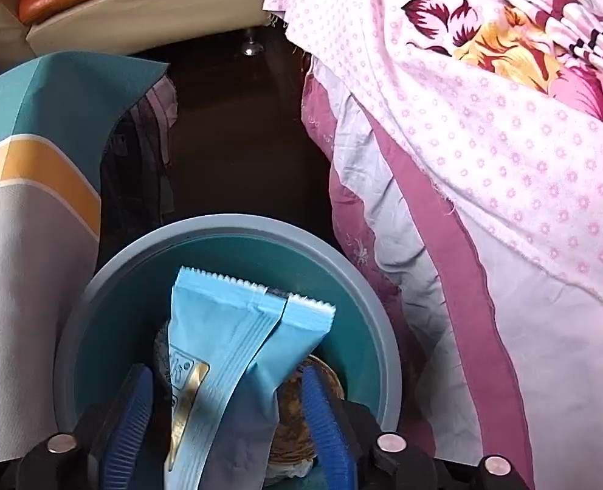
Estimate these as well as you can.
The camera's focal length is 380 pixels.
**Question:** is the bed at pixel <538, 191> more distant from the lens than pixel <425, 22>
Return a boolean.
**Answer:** False

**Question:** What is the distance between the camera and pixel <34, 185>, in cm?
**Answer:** Depth: 22.5 centimeters.

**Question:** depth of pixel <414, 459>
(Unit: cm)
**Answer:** I'd estimate 7.0 centimeters.

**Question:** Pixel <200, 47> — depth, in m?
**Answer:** I'd estimate 1.064 meters.

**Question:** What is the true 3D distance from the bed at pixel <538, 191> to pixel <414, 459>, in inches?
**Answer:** 6.3 inches or so.

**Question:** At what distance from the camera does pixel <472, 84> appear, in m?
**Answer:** Approximately 0.186 meters.

